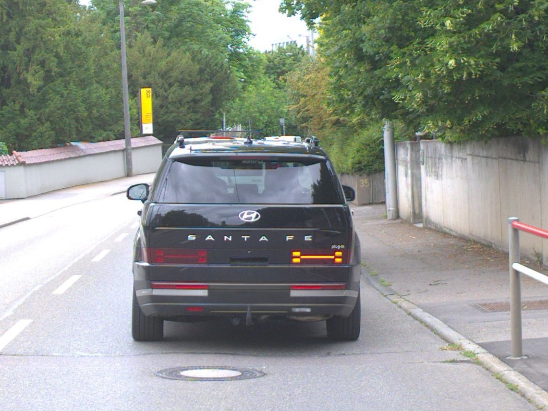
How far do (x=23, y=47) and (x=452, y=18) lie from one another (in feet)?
190

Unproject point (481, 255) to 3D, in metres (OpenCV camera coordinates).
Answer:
(2.84, 0.68, 22.70)

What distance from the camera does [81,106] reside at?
240ft

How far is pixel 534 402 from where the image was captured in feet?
34.5

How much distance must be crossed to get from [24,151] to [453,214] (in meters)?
46.7

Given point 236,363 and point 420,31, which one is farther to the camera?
point 420,31

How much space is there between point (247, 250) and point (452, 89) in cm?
682

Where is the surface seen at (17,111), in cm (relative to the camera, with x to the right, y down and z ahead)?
(-1127, -413, 7194)

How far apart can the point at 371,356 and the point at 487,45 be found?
6467mm

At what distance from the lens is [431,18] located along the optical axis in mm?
19300

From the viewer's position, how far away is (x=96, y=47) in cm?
7520

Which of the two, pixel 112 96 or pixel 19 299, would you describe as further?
pixel 112 96

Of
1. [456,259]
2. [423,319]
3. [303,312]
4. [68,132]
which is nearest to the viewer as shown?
[303,312]

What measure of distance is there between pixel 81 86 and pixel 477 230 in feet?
166

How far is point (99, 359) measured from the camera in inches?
512

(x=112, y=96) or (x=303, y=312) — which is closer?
(x=303, y=312)

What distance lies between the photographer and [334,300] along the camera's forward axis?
12.6m

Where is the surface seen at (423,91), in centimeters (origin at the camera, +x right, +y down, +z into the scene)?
(195, -147, 2156)

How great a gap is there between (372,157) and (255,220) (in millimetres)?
30753

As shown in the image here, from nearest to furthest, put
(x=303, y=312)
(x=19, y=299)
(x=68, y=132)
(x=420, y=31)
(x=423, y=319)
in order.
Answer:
(x=303, y=312) → (x=423, y=319) → (x=19, y=299) → (x=420, y=31) → (x=68, y=132)

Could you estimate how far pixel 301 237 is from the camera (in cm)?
1260

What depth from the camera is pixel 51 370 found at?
1232 cm

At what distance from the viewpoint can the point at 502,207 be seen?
2334 centimetres
